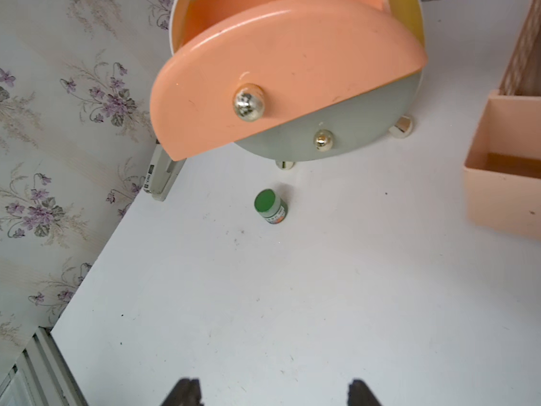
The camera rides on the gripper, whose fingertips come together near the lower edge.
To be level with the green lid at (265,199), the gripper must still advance 309 millimeters.
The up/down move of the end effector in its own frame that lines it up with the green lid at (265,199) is 80 millimeters down.
